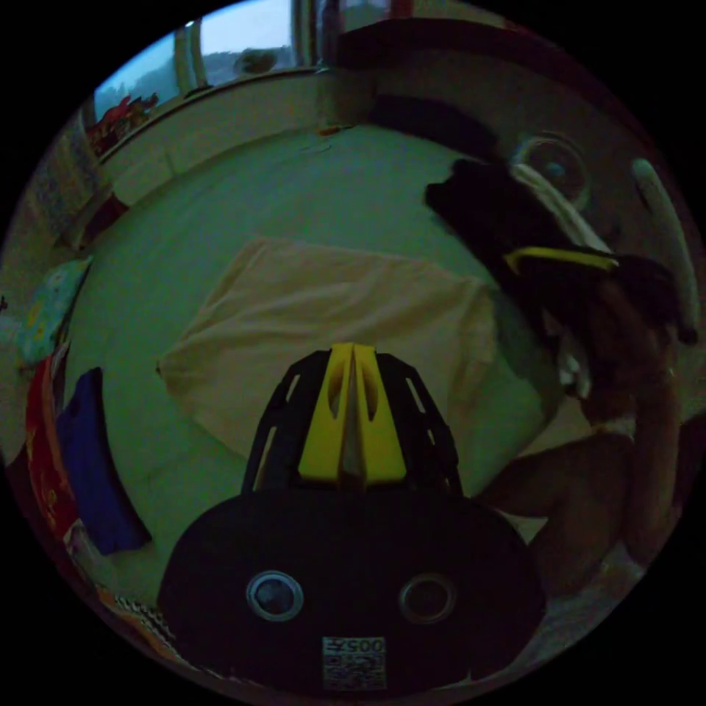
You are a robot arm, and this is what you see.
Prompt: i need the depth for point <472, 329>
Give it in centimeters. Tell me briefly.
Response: From the lens, point <472, 329> is about 38.8 centimeters away.

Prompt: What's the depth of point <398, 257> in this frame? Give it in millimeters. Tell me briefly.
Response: Point <398, 257> appears at a camera distance of 427 millimeters.

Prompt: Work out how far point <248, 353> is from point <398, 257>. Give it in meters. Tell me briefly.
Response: Point <248, 353> and point <398, 257> sit about 0.373 meters from each other.

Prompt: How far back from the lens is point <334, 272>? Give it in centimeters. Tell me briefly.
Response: From where the picture was taken, point <334, 272> is about 41.1 centimeters away.

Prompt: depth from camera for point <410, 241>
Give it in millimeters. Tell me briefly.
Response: Along the camera's viewing axis, point <410, 241> is 456 millimeters out.

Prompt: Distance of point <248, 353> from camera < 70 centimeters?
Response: Yes.

